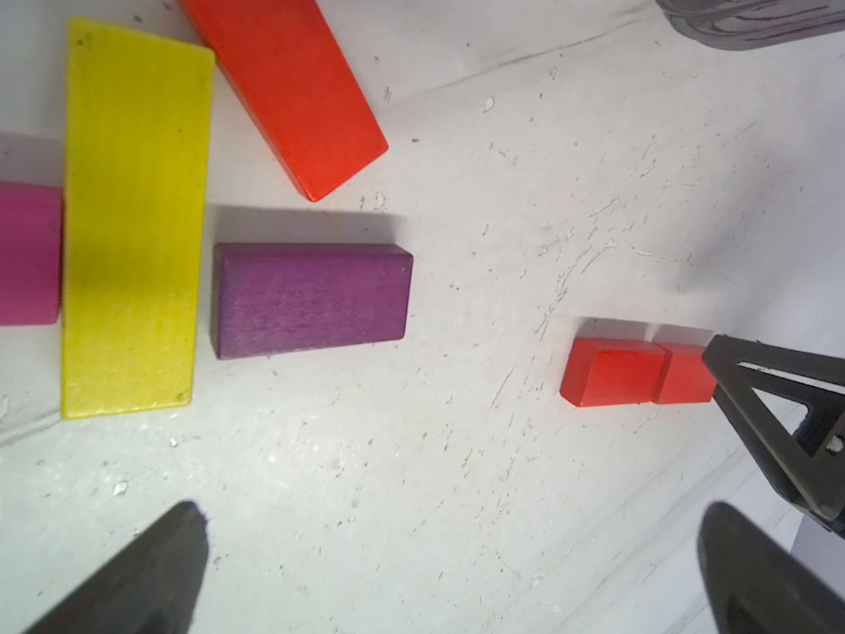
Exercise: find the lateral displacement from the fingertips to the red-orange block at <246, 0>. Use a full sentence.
Relative to the jaws, the side-to-side position of the red-orange block at <246, 0> is 5.2 cm to the left.
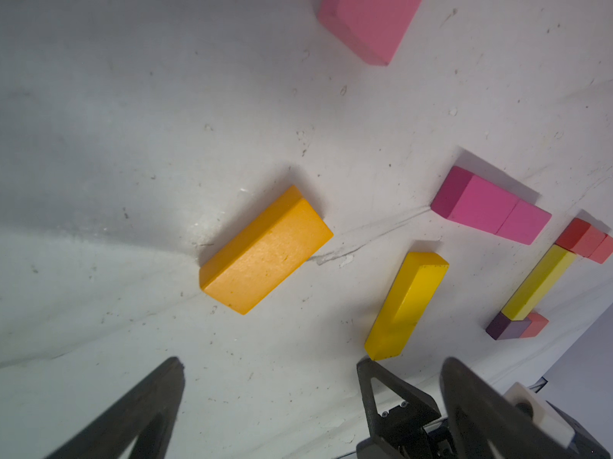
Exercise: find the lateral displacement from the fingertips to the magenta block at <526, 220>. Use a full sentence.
Relative to the jaws, the side-to-side position of the magenta block at <526, 220> is 15.7 cm to the right.
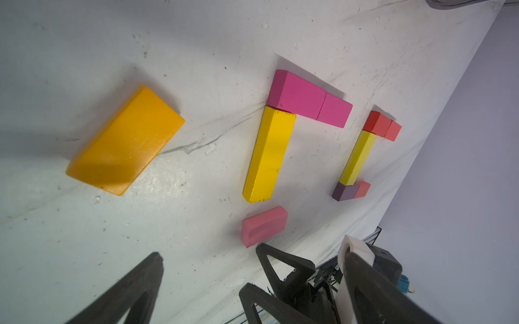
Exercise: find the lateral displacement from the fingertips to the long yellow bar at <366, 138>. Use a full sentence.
Relative to the jaws, the side-to-side position of the long yellow bar at <366, 138> is 17.3 cm to the right.
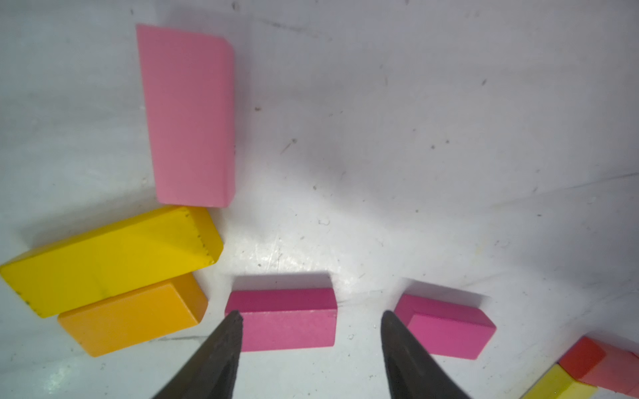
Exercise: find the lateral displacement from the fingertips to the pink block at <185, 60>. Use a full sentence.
Relative to the jaws, the side-to-side position of the pink block at <185, 60> is 4.4 cm to the left.
